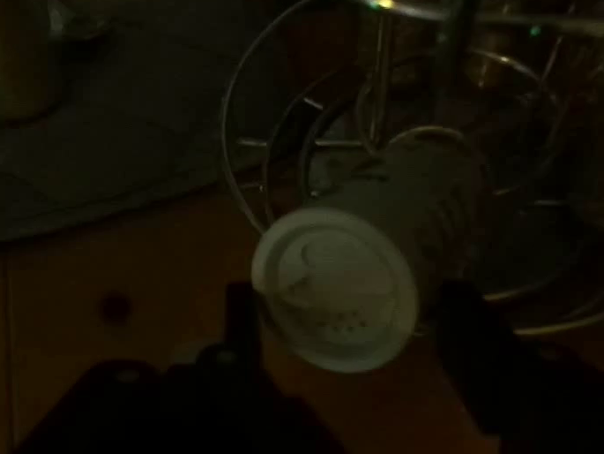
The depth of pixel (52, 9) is 13.3 inches.
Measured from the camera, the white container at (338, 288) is 6.0 inches away.
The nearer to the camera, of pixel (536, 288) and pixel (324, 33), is pixel (536, 288).
